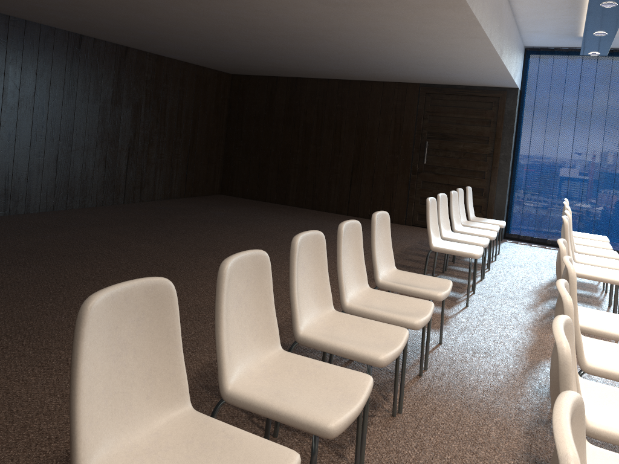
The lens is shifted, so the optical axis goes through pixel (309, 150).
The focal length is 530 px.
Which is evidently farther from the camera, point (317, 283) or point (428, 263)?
point (428, 263)

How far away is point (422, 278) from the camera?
368cm

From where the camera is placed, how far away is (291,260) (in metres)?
2.46

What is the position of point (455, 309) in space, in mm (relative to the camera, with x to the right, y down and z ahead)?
(1267, 1384, 4597)

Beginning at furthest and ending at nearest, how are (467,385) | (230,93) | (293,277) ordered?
(230,93), (467,385), (293,277)

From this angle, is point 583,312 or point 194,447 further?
point 583,312

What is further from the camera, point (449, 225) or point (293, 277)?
point (449, 225)

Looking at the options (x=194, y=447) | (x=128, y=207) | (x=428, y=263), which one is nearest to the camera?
(x=194, y=447)

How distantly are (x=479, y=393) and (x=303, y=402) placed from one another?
1678 millimetres

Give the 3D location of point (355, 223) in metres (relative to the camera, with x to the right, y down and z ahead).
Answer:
(0.28, 0.44, 3.20)

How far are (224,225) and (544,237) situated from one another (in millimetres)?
5043

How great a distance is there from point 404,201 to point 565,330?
7567 mm

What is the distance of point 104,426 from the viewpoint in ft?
4.71

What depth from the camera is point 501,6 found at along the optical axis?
556 cm

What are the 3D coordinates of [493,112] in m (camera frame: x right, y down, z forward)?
(2.98, -0.61, 8.58)

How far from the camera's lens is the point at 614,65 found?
8.03m

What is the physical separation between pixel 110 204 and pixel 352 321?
6410 mm

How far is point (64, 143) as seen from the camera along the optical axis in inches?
288

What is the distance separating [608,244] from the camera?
6143mm

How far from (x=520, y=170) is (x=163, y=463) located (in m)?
8.12

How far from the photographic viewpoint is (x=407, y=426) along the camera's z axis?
2.61m

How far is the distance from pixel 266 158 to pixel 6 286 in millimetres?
6535

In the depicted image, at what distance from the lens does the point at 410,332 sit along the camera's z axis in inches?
154
